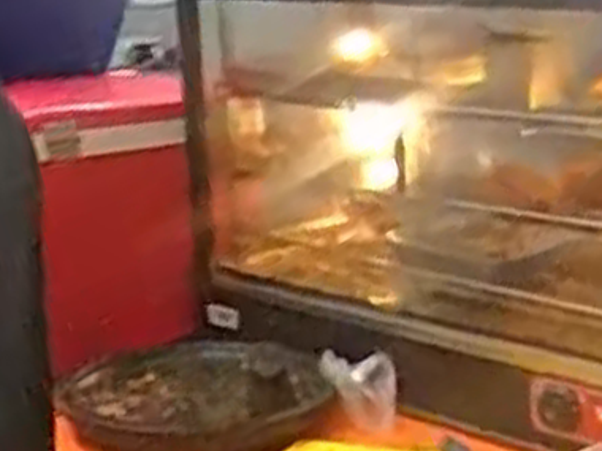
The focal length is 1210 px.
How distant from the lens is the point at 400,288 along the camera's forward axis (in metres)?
1.661

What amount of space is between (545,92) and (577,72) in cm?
6.1

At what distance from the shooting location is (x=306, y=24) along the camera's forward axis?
1.903m

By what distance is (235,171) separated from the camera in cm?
188.8

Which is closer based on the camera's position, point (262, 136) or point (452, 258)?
point (452, 258)

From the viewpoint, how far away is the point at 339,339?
1.712 metres

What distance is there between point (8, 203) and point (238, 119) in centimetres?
162.0

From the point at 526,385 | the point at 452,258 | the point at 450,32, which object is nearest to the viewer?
the point at 526,385

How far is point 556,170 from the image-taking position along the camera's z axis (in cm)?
140.3

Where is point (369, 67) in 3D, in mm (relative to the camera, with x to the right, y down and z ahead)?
(106, -241, 1861)

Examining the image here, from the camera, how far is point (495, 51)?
1706mm

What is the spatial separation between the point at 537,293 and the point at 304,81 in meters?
0.595

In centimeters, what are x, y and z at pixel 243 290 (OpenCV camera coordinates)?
(-8.4, 9.6, 180.6)

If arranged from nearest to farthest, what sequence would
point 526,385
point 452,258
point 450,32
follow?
point 526,385
point 452,258
point 450,32

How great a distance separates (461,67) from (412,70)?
90mm

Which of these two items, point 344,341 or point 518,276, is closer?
point 518,276

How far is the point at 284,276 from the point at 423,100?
354mm

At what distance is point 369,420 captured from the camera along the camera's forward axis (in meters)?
1.501

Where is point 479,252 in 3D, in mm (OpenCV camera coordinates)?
(236, 35, 1598)

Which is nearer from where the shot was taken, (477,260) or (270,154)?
(477,260)

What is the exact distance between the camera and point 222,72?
1.790 m

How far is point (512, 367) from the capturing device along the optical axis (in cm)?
148.3

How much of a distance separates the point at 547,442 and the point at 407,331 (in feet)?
0.965
